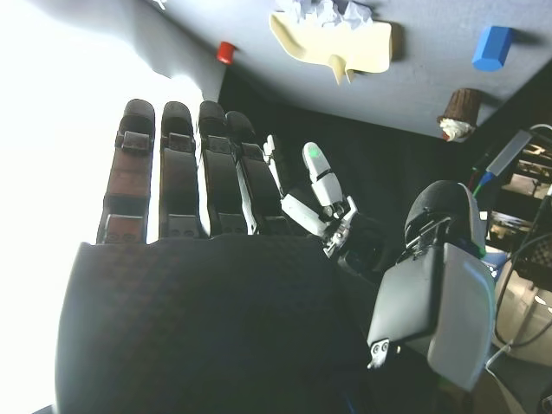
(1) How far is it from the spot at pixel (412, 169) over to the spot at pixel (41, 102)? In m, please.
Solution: approximately 0.799 m
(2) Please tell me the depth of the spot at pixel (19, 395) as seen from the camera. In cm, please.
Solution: approximately 45.0 cm
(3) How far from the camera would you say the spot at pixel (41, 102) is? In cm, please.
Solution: approximately 42.3 cm
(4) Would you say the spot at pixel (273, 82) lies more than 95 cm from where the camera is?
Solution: no
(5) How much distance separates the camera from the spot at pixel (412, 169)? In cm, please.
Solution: approximately 73.3 cm
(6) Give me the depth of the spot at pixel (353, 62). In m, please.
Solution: approximately 0.470 m
